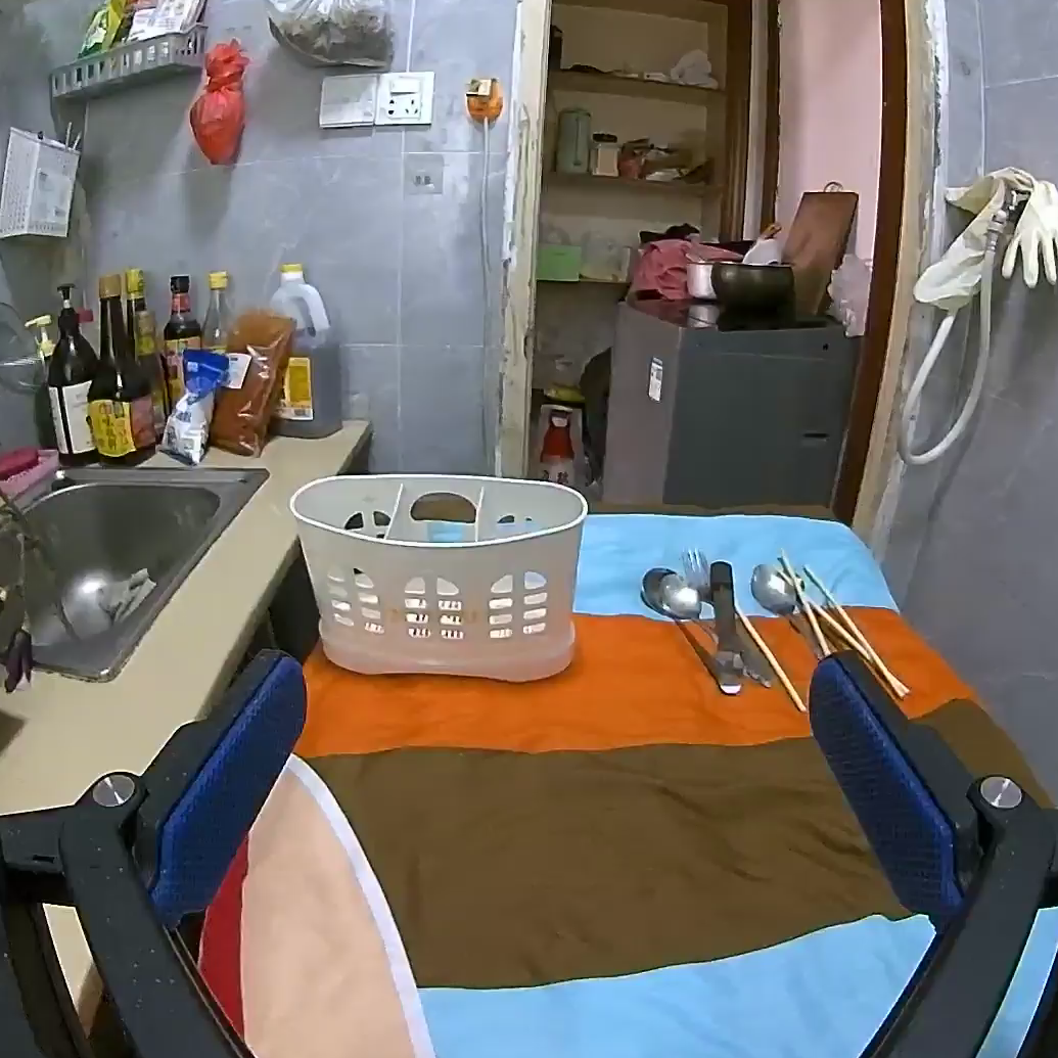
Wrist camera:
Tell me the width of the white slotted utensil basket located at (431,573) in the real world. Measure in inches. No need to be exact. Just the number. 7
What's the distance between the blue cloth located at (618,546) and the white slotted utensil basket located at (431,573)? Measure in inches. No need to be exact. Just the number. 10
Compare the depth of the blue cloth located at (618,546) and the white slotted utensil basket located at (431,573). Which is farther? blue cloth
